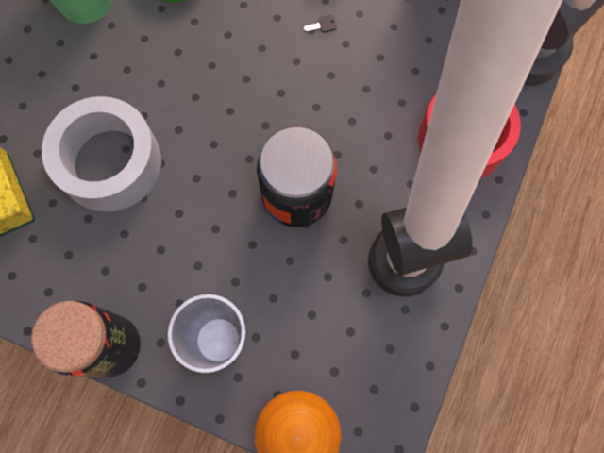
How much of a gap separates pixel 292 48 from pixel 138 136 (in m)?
0.208

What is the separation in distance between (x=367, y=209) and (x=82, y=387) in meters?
0.985

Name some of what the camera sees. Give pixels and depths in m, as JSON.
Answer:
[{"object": "key", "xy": [324, 25], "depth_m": 0.714}, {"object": "cup", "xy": [206, 333], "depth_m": 0.623}]

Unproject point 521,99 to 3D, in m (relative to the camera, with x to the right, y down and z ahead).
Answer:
(0.247, -0.143, 0.695)

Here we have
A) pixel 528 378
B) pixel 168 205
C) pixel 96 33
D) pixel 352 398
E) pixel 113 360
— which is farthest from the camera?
pixel 528 378

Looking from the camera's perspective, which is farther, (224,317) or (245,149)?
(245,149)

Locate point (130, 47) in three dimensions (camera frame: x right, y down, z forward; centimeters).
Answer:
(-19.6, -20.5, 70.9)

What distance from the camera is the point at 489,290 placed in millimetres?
1439

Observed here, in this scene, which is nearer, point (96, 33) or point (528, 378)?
point (96, 33)

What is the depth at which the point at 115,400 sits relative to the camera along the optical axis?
137.2 centimetres

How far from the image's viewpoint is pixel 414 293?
620mm

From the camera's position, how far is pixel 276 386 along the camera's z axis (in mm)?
614

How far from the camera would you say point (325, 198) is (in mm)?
591

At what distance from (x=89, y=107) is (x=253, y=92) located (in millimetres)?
177

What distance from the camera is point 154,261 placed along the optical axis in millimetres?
646

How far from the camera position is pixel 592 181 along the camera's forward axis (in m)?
1.508

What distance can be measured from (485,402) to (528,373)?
0.396 ft

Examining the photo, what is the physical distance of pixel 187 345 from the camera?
1.909 feet
